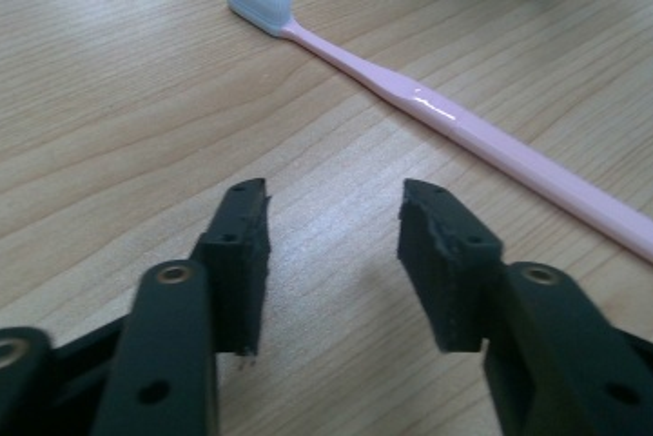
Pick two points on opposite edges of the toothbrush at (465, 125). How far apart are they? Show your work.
Physical span ≈ 1.1 cm
Edges: (457, 141), (472, 115)
Span in the image = sqrt((472 - 457)^2 + (141 - 115)^2) = 30 px
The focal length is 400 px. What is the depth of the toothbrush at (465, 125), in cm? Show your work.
Depth = focal length * physical span / span in the image = 400 * 1.1 / 30 = 14.7 cm
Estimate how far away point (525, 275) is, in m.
0.07
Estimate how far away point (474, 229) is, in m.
0.08
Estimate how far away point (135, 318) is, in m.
0.06
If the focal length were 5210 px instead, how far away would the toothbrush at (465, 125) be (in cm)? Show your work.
Depth = focal length * physical span / span in the image = 5210 * 1.1 / 30 = 191.0 cm
